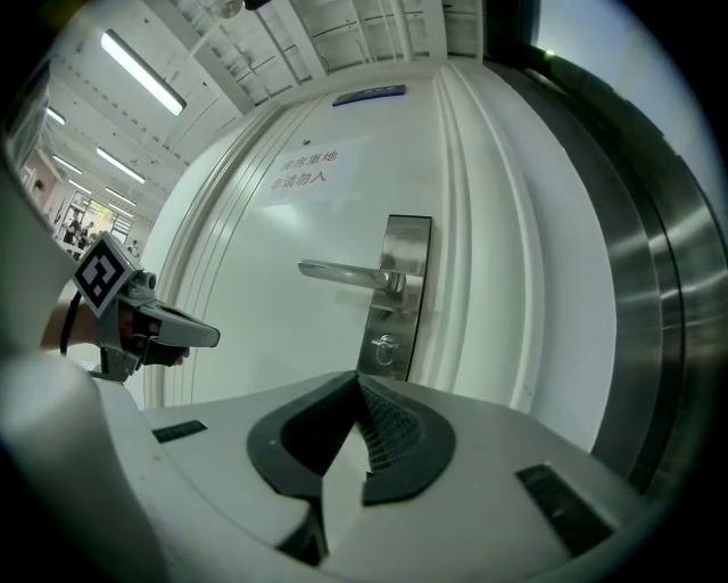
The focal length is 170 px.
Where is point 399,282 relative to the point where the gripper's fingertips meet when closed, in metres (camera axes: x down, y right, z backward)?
(-0.061, 0.046, -0.076)

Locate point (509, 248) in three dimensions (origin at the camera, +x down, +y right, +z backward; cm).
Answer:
(-4.9, 17.2, -16.4)

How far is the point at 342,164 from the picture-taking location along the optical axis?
0.350m

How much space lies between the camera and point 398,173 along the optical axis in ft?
0.980

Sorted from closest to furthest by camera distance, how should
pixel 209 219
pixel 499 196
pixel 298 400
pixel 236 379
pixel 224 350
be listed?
1. pixel 298 400
2. pixel 499 196
3. pixel 236 379
4. pixel 224 350
5. pixel 209 219

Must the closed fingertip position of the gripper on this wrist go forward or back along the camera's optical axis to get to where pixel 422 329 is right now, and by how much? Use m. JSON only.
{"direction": "forward", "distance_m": 0.107}

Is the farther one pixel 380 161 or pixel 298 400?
pixel 380 161

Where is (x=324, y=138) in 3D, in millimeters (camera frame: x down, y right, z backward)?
(-461, -117, -414)

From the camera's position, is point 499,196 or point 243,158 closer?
point 499,196

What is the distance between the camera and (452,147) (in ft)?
0.809

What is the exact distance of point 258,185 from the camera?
0.433 metres

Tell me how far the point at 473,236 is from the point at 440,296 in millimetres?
90

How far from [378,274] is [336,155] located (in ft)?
1.267

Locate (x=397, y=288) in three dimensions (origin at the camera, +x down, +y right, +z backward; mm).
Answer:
(-1, 37, -183)

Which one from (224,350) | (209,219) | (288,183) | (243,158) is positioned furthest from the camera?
(243,158)

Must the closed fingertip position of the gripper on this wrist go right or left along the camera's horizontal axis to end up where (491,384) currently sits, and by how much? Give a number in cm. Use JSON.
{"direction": "right", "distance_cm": 13.8}

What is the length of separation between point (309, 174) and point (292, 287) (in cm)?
29.5

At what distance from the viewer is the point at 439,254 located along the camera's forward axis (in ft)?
0.761

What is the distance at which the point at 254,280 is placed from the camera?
32.3 cm

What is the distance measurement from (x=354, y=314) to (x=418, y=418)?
0.195 m

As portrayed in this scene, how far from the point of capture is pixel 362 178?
32.0 cm

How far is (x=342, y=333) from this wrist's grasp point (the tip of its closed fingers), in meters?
0.141

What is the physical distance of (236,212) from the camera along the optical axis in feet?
1.402

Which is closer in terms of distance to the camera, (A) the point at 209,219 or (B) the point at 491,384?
(B) the point at 491,384

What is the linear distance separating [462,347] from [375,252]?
181mm

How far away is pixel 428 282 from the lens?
0.227 m

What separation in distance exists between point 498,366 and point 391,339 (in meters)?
0.127
